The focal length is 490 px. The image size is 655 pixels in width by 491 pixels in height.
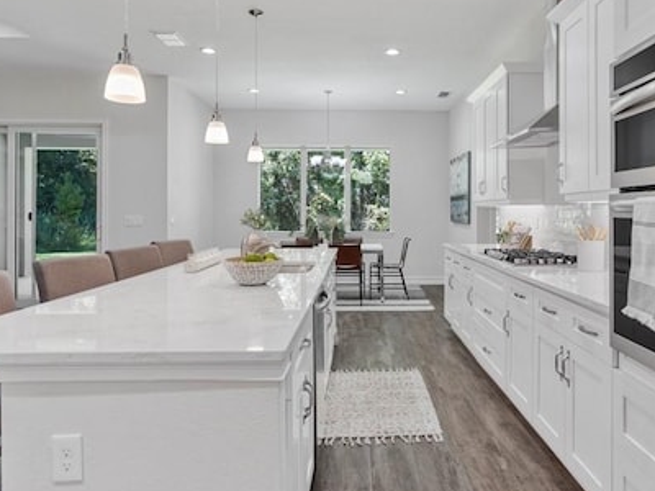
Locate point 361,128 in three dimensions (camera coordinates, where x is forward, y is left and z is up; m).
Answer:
(8.04, -0.58, 1.96)

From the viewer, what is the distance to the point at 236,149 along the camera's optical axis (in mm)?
8124

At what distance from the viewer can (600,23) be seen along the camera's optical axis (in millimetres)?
2221

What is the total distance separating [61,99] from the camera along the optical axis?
6093mm

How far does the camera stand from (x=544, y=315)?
2384mm

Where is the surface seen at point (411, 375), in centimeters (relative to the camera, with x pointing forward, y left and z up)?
(360, -63, -94)

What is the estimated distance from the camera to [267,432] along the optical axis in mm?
1361

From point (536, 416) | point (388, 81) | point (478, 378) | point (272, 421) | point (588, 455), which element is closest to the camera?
point (272, 421)

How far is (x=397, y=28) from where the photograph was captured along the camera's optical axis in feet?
13.8

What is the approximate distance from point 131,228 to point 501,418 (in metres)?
4.93

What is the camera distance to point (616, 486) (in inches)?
67.8

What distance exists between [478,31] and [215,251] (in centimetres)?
300

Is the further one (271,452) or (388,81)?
(388,81)

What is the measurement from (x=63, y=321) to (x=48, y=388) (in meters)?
0.34

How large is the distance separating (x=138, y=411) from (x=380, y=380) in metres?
2.37

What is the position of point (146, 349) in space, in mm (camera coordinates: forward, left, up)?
(1325, 457, -262)

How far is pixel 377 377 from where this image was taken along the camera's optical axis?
3567mm

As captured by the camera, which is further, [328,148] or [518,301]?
[328,148]

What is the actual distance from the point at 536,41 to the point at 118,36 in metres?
3.83

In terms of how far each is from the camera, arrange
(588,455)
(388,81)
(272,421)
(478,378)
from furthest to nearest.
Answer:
(388,81) → (478,378) → (588,455) → (272,421)

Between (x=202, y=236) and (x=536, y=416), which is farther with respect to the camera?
(x=202, y=236)

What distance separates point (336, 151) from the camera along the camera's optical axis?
8.13 meters

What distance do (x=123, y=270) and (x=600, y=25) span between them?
2.99m
